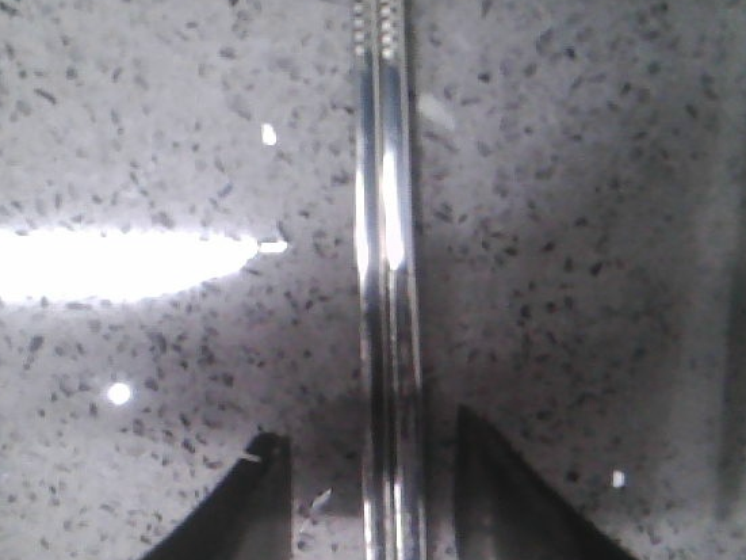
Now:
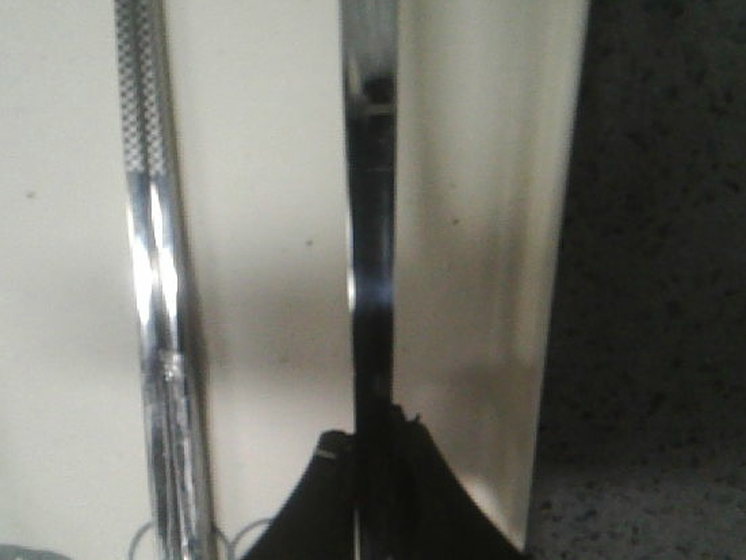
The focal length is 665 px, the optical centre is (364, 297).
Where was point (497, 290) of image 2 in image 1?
out of view
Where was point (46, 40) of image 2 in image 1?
out of view
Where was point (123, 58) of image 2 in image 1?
out of view
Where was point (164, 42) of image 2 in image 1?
out of view
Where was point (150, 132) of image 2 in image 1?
out of view
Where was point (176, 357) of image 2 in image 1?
out of view
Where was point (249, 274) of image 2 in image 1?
out of view
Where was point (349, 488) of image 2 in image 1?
on the gripper
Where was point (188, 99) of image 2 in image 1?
out of view
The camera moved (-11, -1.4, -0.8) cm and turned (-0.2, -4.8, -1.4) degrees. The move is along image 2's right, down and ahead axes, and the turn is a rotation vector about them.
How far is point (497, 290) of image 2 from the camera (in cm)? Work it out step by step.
In image 1: out of view, so can't triangulate
Estimated depth ≈ 13.0 cm
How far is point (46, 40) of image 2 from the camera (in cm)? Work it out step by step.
In image 1: out of view, so can't triangulate
Estimated depth ≈ 12.5 cm
